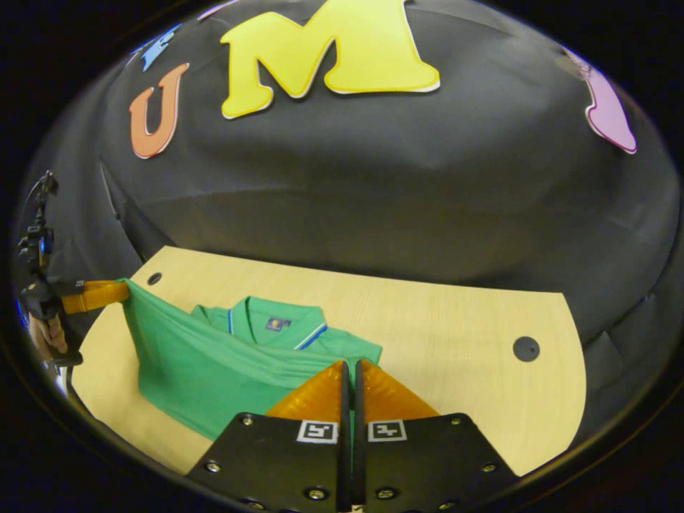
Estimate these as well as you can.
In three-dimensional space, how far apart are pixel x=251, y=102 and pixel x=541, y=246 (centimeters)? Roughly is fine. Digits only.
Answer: 55
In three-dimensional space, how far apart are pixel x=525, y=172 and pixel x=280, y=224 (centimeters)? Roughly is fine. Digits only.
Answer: 42
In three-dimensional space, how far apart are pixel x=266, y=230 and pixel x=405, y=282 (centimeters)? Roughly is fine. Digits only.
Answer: 29
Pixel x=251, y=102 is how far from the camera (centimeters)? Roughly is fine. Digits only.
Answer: 26
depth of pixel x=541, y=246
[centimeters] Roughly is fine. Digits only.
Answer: 27
